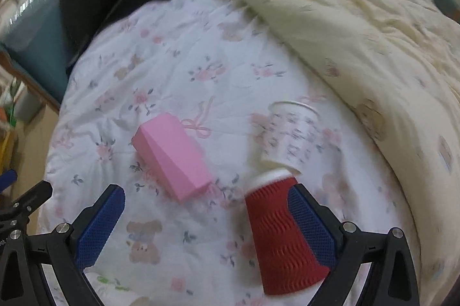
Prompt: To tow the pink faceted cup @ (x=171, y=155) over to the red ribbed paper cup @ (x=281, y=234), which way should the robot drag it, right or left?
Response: right

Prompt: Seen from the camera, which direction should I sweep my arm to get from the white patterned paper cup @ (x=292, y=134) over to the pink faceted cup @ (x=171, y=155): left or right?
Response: left

